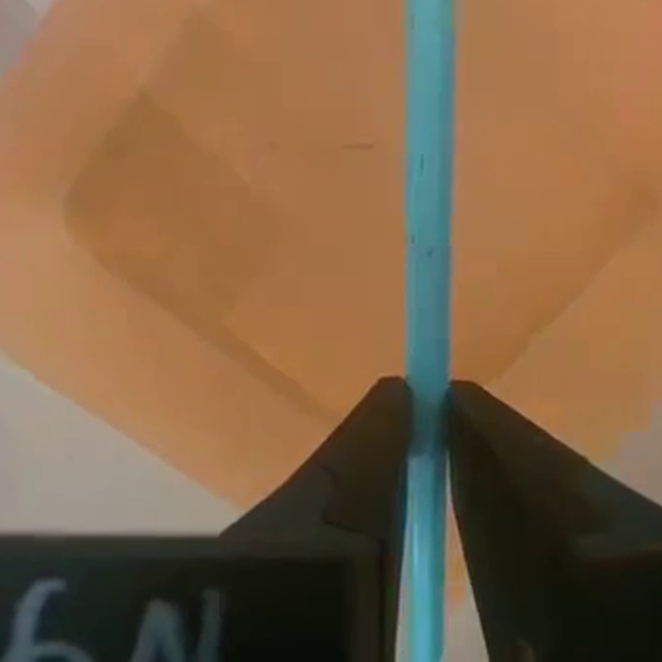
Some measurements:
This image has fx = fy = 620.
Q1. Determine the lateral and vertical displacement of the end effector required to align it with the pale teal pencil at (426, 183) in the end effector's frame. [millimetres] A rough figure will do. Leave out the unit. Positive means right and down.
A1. -2, -40

